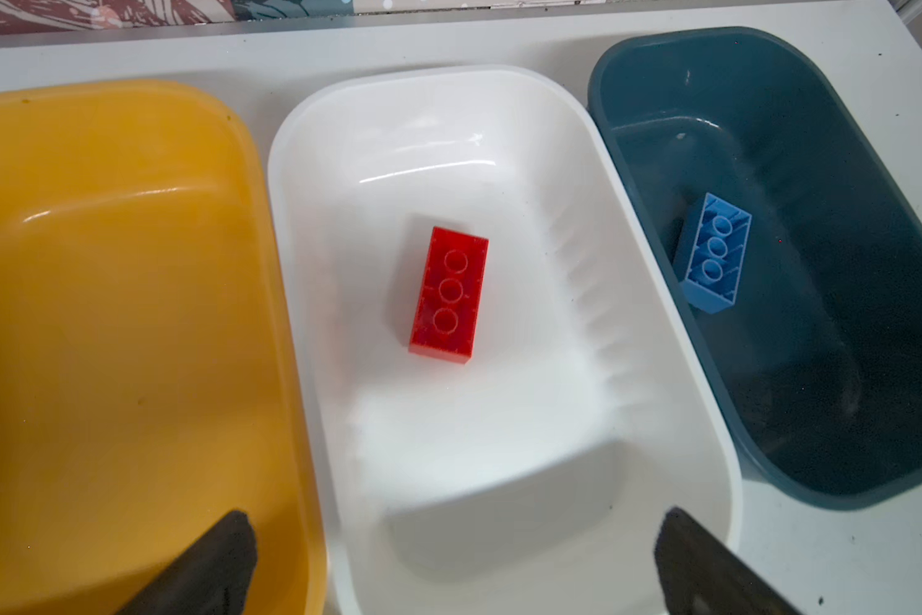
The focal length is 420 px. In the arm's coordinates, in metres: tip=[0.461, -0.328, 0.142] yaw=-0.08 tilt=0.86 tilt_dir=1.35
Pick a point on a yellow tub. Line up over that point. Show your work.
Yellow tub: at (81, 409)
Going straight down, the gripper lands at: (409, 498)
Gap right in the picture ≈ -0.156 m
Gap up in the picture ≈ 0.040 m
Picture right, in the arm's axes = (cos(yaw), sin(yaw)) = (cos(-0.08), sin(-0.08)) = (0.997, -0.080)
Picture up, in the arm's axes = (-sin(yaw), cos(yaw)) = (0.080, 0.997)
Move = gap right × picture right + gap up × picture up = -0.156 × (0.997, -0.080) + 0.040 × (0.080, 0.997) = (-0.152, 0.052) m
New position = tip + move = (0.461, -0.328) + (-0.152, 0.052) = (0.309, -0.276) m
Length of the move = √((-0.152)² + 0.052²) = 0.161 m
Lined up to begin with (within 0.02 m)? 0.161 ≥ 0.02, so no
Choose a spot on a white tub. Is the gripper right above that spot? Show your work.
White tub: at (506, 471)
Going straight down, the gripper lands at: (409, 498)
Gap right in the picture ≈ 0.050 m
Gap up in the picture ≈ 0.012 m
Picture right, in the arm's axes = (cos(yaw), sin(yaw)) = (cos(-0.08), sin(-0.08)) = (0.997, -0.080)
Picture up, in the arm's axes = (-sin(yaw), cos(yaw)) = (0.080, 0.997)
Move = gap right × picture right + gap up × picture up = 0.050 × (0.997, -0.080) + 0.012 × (0.080, 0.997) = (0.051, 0.008) m
New position = tip + move = (0.461, -0.328) + (0.051, 0.008) = (0.512, -0.320) m
Length of the move = √(0.051² + 0.008²) = 0.052 m
Lined up (within 0.02 m)? 0.052 ≥ 0.02, so no
